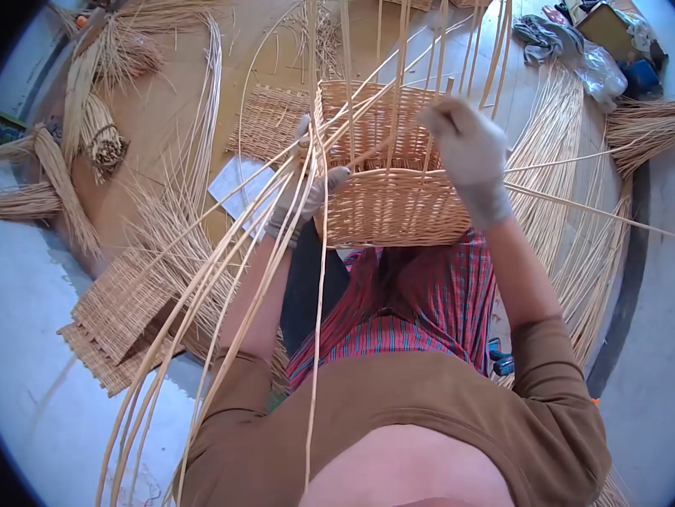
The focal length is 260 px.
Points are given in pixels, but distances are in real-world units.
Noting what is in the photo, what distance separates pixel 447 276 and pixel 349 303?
209 millimetres

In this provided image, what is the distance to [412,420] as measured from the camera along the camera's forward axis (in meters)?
0.183

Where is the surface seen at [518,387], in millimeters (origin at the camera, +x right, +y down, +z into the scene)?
(211, 161, 222)

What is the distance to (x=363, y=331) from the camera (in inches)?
19.51

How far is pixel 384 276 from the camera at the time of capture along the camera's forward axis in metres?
0.761

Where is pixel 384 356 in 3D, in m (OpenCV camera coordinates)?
(0.053, 0.118, 0.280)

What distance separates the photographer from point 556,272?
0.832 metres

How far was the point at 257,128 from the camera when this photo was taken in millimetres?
859

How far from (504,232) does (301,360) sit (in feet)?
1.405

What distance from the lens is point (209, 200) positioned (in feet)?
2.885

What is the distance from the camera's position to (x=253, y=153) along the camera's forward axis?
876mm

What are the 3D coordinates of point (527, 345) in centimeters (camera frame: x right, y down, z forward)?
(24.2, 12.0, 25.2)

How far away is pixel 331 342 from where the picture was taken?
19.03 inches

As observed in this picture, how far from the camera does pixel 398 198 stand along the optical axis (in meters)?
0.426
